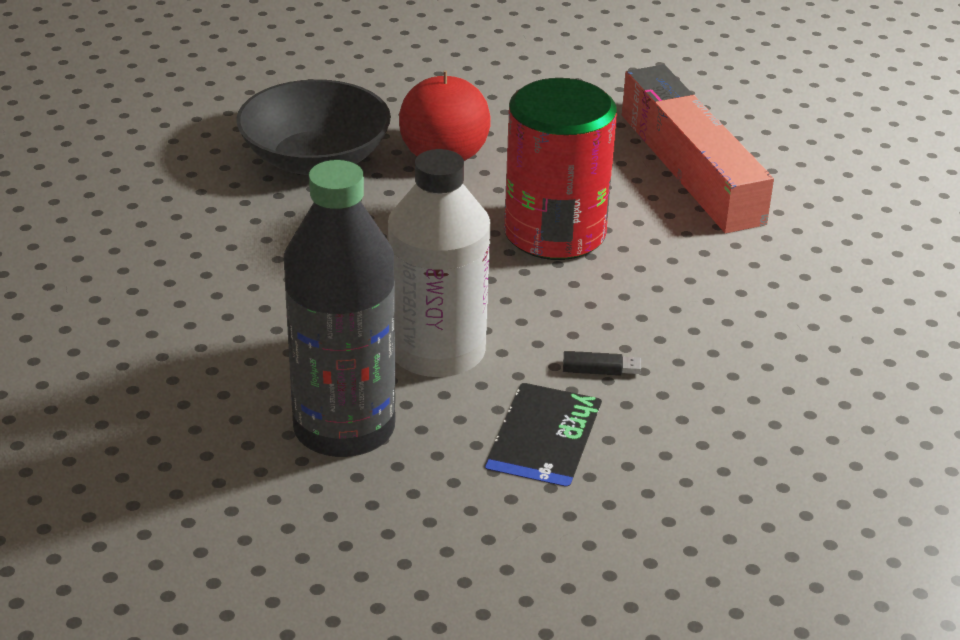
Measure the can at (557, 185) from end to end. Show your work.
Physical size ≈ 12.7 cm
Edge pixels: (553, 259), (564, 78)
Apparent size = √((564 − 553)² + (259 − 78)²) = 181 px
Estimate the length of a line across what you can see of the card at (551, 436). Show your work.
Physical size ≈ 5.4 cm
Edge pixels: (505, 419), (583, 448)
Apparent size = √((583 − 505)² + (448 − 419)²) = 83 px
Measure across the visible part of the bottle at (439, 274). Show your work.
Physical size ≈ 15.0 cm
Edge pixels: (439, 149), (439, 376)
Apparent size = 376 − 149 = 227 px
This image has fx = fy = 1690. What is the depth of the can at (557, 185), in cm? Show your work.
Distance = focal length × physical size ÷ apparent size = 1690 × 12.7 ÷ 181 = 118.6 cm
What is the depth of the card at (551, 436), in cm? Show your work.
Distance = focal length × physical size ÷ apparent size = 1690 × 5.4 ÷ 83 = 110.0 cm
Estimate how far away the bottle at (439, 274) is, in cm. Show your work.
Distance = focal length × physical size ÷ apparent size = 1690 × 15.0 ÷ 227 = 111.7 cm
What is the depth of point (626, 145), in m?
1.324
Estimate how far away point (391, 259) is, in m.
0.970
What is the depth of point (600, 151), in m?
1.150
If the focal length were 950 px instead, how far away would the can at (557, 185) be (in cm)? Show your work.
Distance = focal length × physical size ÷ apparent size = 950 × 12.7 ÷ 181 = 66.7 cm
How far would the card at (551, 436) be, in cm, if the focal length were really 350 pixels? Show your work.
Distance = focal length × physical size ÷ apparent size = 350 × 5.4 ÷ 83 = 22.8 cm
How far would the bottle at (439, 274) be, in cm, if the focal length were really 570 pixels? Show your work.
Distance = focal length × physical size ÷ apparent size = 570 × 15.0 ÷ 227 = 37.7 cm
